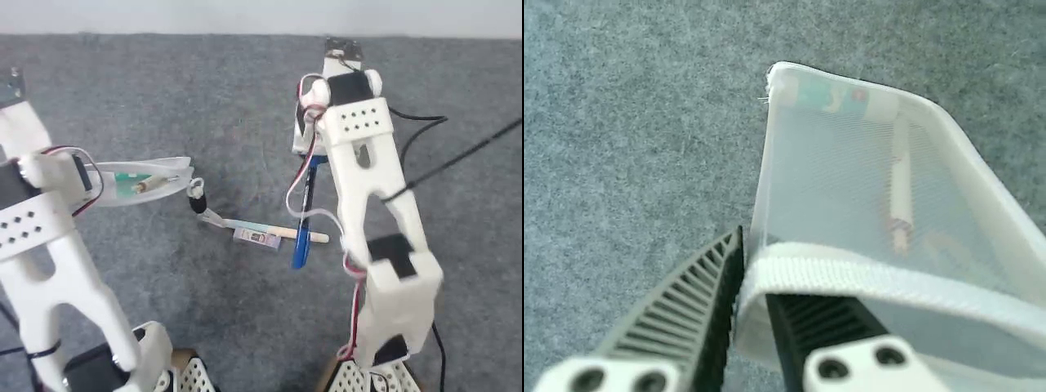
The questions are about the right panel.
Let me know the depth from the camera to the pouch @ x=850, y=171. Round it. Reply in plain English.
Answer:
Relative to the camera, the pouch @ x=850, y=171 sits at a depth of 24cm.
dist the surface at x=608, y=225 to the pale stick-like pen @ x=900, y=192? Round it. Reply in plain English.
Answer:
Going straight from the surface at x=608, y=225 to the pale stick-like pen @ x=900, y=192 covers 20cm.
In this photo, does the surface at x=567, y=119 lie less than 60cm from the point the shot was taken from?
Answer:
yep
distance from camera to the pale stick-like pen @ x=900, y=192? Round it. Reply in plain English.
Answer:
The estimated depth of the pale stick-like pen @ x=900, y=192 from the camera is 23cm.
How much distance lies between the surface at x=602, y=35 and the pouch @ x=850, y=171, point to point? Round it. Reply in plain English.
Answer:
The real-world distance between the surface at x=602, y=35 and the pouch @ x=850, y=171 is approximately 19cm.
